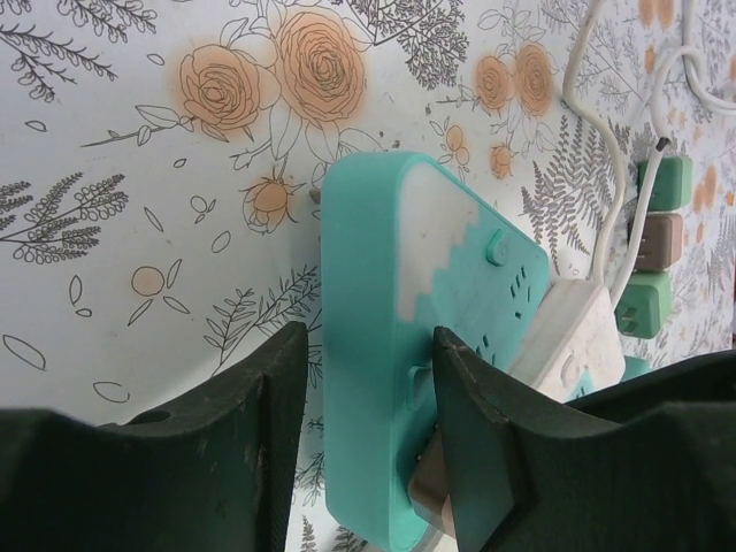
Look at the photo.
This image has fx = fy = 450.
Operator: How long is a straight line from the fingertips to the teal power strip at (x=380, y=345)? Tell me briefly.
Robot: I'd put it at 1.4 cm.
